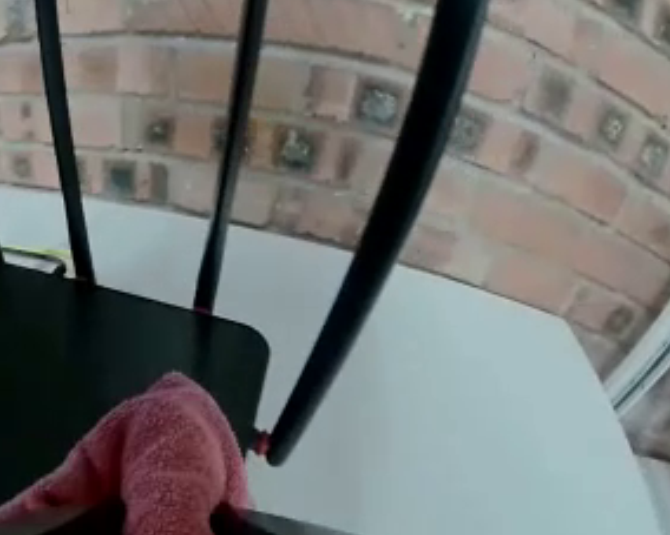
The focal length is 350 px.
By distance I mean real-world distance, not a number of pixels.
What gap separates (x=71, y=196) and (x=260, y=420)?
0.565 ft

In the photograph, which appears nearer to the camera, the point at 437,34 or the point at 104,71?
the point at 437,34

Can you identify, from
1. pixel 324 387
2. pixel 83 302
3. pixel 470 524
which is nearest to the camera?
pixel 324 387

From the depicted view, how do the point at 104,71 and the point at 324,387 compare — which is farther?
the point at 104,71

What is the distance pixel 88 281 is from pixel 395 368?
228 millimetres

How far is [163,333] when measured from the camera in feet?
0.538

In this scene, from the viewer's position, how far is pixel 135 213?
1.151 ft

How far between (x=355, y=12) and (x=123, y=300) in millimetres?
305

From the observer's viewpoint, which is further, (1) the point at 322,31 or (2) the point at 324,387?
(1) the point at 322,31

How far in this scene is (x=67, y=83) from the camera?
0.293 meters

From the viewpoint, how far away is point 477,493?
20.9 cm

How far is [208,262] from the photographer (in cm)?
18.4

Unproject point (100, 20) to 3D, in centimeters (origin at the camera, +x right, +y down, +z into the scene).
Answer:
(-19.9, -25.9, 27.1)

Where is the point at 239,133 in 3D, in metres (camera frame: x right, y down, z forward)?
(-0.039, -0.061, 0.156)

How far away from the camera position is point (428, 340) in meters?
0.320

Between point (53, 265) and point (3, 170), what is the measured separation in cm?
24.9

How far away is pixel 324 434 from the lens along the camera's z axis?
8.00 inches

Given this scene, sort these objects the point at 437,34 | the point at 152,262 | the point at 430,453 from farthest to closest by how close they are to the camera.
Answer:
the point at 152,262 > the point at 430,453 > the point at 437,34

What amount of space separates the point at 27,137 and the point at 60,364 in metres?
0.368

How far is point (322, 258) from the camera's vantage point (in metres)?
0.378

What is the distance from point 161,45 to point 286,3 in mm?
121

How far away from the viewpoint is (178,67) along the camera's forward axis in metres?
0.307

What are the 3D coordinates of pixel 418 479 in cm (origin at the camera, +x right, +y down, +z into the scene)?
(5.8, 12.0, 20.2)
